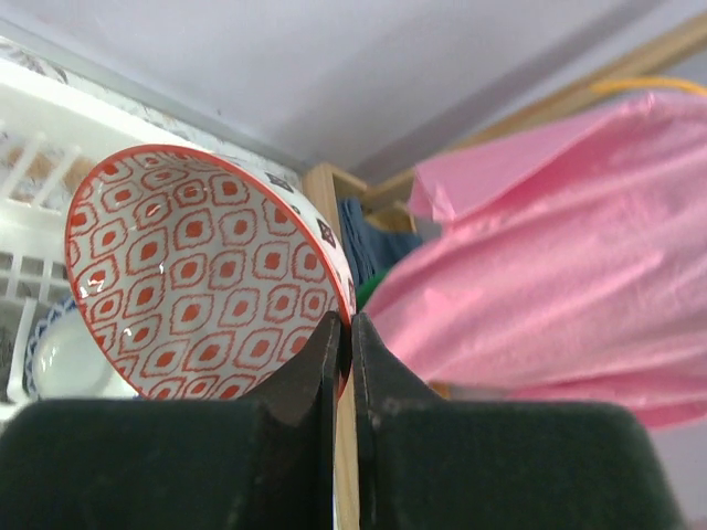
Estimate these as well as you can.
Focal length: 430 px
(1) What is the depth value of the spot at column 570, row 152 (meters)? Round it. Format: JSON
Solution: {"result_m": 0.35}
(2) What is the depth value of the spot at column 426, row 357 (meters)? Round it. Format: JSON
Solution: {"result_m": 0.49}
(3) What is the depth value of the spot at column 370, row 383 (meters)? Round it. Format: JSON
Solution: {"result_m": 0.09}
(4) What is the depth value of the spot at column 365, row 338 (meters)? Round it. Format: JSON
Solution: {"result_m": 0.12}
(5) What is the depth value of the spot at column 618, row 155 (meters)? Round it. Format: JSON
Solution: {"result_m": 0.35}
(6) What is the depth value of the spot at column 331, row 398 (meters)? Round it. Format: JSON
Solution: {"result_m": 0.08}
